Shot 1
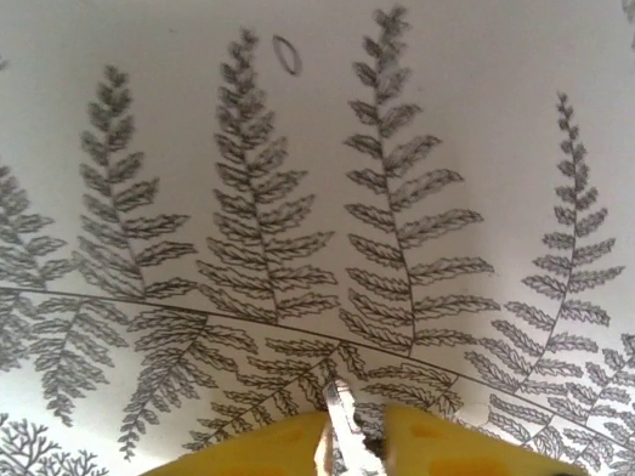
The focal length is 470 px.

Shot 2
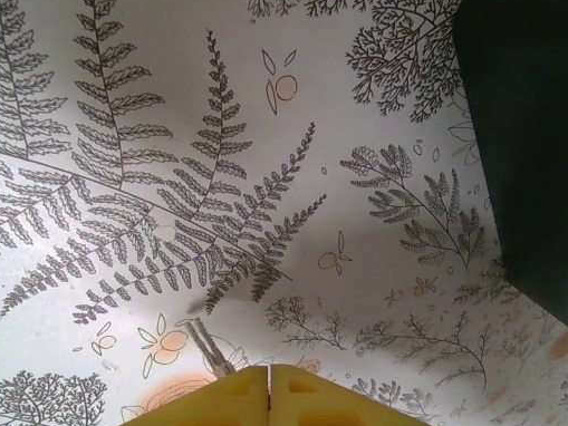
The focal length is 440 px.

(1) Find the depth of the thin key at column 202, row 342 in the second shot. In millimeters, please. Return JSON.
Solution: {"value_mm": 168}
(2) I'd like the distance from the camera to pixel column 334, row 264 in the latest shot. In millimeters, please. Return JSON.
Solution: {"value_mm": 177}
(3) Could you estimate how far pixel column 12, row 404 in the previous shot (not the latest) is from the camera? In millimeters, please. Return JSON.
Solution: {"value_mm": 83}
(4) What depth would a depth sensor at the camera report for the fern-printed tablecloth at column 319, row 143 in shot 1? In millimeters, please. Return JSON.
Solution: {"value_mm": 69}
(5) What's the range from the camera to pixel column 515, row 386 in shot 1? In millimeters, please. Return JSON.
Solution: {"value_mm": 90}
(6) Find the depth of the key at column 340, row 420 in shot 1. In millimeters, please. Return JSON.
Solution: {"value_mm": 89}
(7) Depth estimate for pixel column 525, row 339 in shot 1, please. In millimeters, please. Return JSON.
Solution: {"value_mm": 85}
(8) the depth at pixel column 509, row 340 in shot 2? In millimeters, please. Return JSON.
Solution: {"value_mm": 284}
